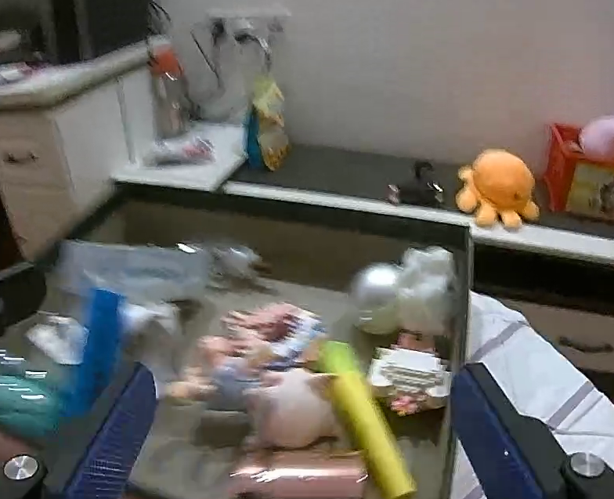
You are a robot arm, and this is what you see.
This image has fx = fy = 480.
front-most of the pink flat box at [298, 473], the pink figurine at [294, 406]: the pink flat box
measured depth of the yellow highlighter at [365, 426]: 22.0 cm
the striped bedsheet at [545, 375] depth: 27.0 cm
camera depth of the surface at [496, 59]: 108.5 cm
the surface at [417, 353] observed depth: 25.6 cm
